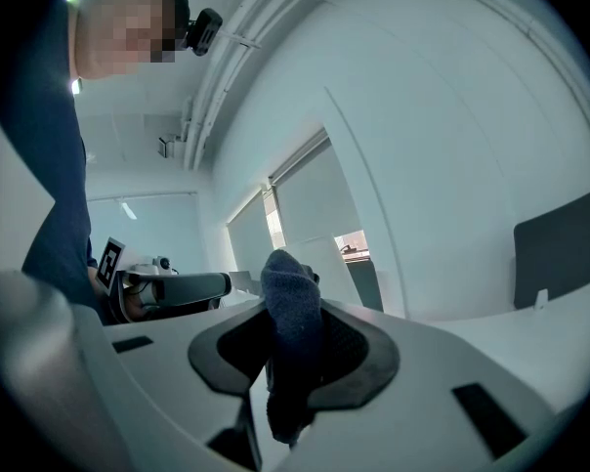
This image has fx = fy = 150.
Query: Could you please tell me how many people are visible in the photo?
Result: There is one person visible.
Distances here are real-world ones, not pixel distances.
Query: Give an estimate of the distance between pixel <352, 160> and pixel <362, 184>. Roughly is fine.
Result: 111 millimetres.
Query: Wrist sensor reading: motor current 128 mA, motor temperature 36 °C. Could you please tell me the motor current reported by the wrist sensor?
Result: 128 mA
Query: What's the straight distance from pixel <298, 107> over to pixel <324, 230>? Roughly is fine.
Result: 771 millimetres.
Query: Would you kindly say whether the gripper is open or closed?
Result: Closed, around dark fabric
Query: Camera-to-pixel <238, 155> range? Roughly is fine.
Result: 1316 millimetres.
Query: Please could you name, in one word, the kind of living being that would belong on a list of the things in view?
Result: Person
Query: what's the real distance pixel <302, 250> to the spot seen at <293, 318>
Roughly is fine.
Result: 164 millimetres.
